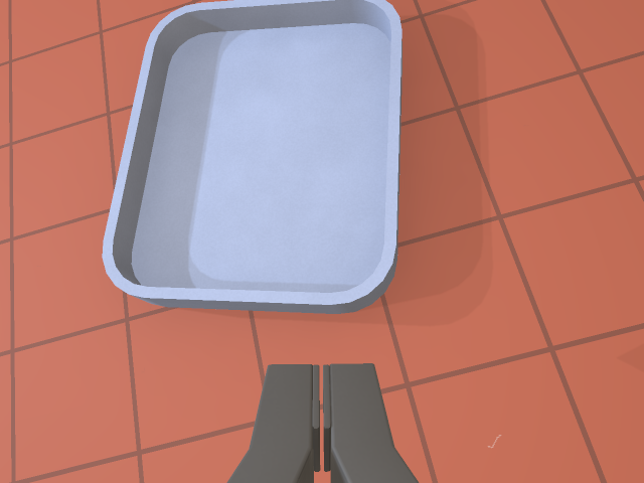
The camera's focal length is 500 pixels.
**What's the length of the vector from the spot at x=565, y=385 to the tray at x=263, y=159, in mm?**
about 130 mm

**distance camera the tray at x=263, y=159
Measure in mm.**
about 193 mm

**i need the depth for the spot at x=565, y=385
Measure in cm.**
about 15.3 cm

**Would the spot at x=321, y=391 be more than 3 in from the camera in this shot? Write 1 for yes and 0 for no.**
1

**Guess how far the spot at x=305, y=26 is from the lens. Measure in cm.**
about 21.0 cm

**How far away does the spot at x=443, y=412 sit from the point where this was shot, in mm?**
about 156 mm

